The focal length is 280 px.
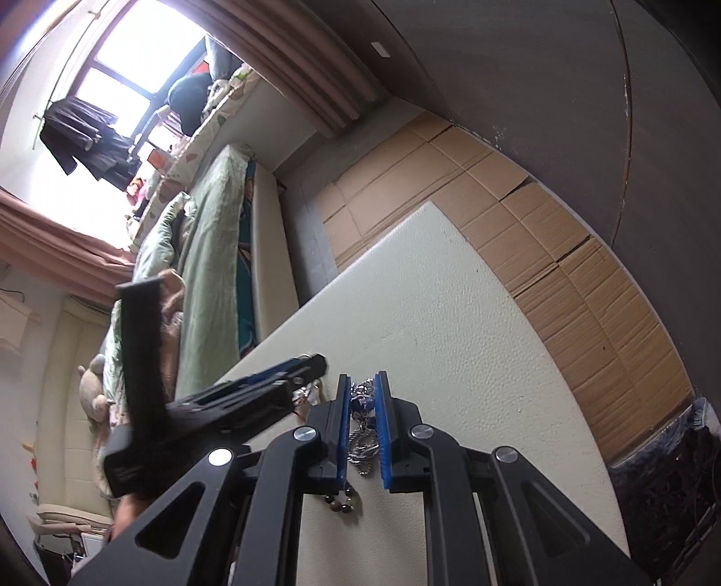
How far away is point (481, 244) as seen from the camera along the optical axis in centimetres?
66.1

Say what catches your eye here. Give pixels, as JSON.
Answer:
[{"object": "twisted silver chain necklace", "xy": [362, 440]}]

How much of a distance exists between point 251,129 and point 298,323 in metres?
1.506

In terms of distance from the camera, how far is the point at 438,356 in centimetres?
17.9

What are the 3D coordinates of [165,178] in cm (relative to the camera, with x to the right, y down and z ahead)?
(-120.4, -80.6, 125.7)

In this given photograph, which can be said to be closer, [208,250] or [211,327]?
[211,327]

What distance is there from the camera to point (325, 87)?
1054 millimetres

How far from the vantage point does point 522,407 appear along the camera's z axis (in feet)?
0.435

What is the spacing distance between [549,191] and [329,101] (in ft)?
3.807

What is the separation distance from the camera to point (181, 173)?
4.164 ft

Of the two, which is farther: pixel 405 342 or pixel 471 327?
pixel 405 342

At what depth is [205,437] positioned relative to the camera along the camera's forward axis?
100 millimetres

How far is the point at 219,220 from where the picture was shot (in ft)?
2.443

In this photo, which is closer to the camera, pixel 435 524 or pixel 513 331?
pixel 435 524

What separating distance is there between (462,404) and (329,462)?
113 mm

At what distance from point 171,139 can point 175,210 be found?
1.564m

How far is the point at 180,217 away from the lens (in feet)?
2.659

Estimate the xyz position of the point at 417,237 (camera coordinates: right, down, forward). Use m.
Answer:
(0.047, -0.059, 0.222)
